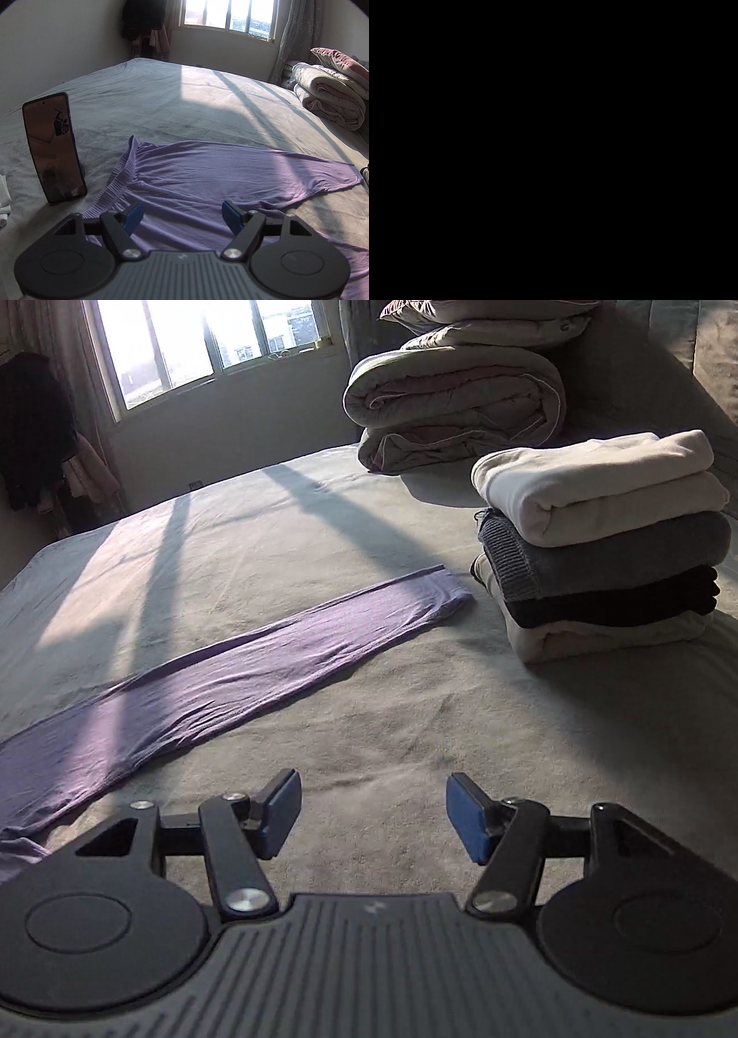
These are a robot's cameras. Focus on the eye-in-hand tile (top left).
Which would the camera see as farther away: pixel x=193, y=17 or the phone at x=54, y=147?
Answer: Pixel x=193, y=17.
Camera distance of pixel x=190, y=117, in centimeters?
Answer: 48.2 centimeters.
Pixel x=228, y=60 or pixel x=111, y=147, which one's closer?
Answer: Pixel x=111, y=147.
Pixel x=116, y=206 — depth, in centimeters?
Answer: 22.6 centimeters.
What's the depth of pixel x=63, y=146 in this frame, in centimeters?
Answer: 20.6 centimeters.
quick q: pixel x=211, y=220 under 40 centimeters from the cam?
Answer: Yes.
